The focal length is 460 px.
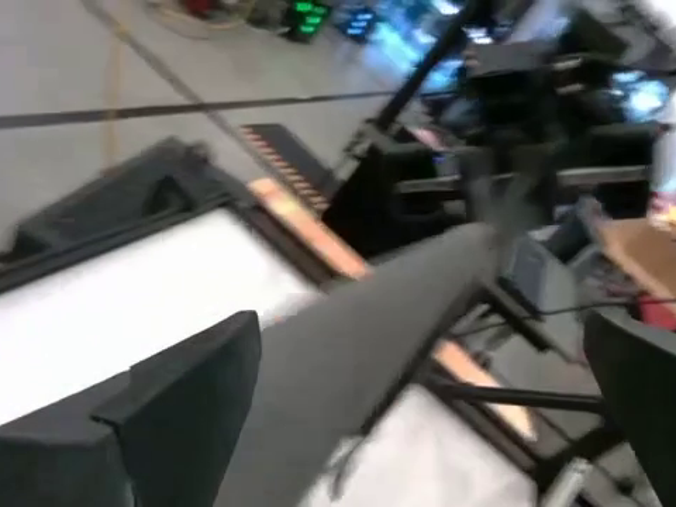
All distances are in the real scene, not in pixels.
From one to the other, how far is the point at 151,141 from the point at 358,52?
11.441 ft

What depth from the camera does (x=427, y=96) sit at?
46.95 inches

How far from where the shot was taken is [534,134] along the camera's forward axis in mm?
312

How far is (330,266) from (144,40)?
2.94 metres

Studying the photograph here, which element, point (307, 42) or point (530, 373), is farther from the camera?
point (307, 42)

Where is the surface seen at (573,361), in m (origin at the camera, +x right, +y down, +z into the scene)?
(0.593, 0.271, 1.089)

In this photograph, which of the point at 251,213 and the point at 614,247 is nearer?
the point at 251,213

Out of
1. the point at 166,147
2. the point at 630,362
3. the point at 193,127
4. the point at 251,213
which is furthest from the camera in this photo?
the point at 193,127

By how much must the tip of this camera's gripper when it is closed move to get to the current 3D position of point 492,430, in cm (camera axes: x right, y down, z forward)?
(25.4, 29.4, 67.5)

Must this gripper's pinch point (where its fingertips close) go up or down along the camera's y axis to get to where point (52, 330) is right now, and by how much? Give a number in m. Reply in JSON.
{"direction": "down", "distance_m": 0.061}

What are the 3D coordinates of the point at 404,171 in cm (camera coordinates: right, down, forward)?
(5.3, -6.5, 35.6)

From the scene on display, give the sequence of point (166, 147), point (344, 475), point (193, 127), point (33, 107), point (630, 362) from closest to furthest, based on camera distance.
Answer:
point (630, 362)
point (344, 475)
point (166, 147)
point (33, 107)
point (193, 127)

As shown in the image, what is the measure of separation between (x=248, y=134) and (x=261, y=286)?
245.6 centimetres

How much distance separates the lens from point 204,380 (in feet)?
0.27

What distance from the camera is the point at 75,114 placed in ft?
7.15

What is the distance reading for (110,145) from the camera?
216.1 cm

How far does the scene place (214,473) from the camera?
0.09 m

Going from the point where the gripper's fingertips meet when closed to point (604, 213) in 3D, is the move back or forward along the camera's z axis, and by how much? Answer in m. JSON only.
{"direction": "forward", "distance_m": 0.197}

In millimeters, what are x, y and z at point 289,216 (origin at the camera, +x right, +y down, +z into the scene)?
(-91, -72, 899)

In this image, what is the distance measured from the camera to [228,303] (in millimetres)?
665

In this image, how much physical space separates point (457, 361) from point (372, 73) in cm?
477.0

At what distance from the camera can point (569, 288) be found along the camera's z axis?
1.43 m

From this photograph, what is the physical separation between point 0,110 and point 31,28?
2.664 ft

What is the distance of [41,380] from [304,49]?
5221 mm

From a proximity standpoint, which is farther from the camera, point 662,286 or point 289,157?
point 289,157

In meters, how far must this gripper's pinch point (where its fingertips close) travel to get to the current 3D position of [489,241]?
0.18

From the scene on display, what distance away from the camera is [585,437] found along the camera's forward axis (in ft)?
2.35
